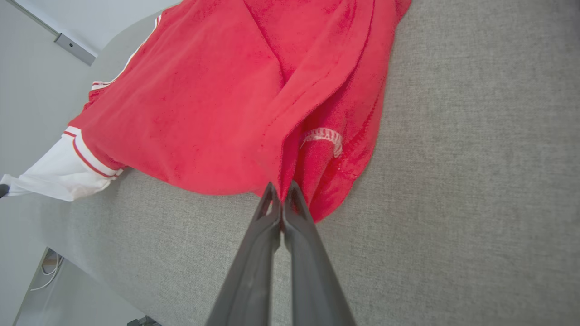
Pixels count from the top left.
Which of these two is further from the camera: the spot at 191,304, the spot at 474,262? the spot at 191,304
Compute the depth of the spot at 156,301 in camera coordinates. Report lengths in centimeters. 18.2 cm
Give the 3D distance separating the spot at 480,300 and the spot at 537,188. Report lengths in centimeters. 5.8 cm
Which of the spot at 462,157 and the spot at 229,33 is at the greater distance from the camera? the spot at 229,33
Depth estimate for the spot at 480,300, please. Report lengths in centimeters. 9.7 cm
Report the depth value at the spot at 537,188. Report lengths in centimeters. 9.8 cm
